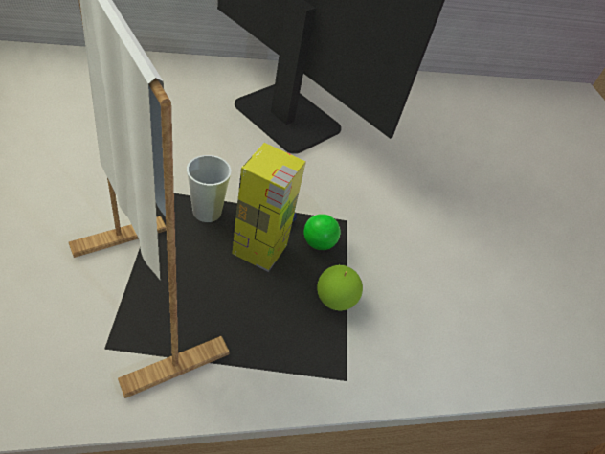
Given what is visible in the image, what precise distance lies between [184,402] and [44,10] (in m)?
0.966

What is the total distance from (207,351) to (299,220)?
1.078 ft

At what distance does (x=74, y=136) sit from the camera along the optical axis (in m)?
1.049

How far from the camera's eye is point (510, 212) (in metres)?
1.122

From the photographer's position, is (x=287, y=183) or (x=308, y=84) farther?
(x=308, y=84)

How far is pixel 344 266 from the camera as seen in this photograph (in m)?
0.861

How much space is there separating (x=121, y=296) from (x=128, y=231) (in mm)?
127

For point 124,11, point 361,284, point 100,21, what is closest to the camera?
point 100,21

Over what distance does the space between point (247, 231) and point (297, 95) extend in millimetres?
408

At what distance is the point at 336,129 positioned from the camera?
1.193m

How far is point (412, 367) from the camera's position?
833 millimetres

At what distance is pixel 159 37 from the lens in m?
1.268

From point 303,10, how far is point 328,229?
1.386 feet

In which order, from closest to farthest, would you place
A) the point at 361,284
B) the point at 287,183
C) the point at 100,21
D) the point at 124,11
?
1. the point at 100,21
2. the point at 287,183
3. the point at 361,284
4. the point at 124,11

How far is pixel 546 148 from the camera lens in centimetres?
130.3

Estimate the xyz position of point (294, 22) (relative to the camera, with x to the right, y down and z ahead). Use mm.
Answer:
(-16, -401, 1011)

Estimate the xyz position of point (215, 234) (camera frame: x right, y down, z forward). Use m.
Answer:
(-0.159, 0.013, 0.944)

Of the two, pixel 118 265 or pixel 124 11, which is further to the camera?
pixel 124 11

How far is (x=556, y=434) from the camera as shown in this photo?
148.0 cm

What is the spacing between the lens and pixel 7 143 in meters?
1.006

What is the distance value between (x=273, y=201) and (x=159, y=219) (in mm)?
260

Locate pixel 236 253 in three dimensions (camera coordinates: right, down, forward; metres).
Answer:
(-0.116, 0.047, 0.913)

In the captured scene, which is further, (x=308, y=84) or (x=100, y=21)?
(x=308, y=84)
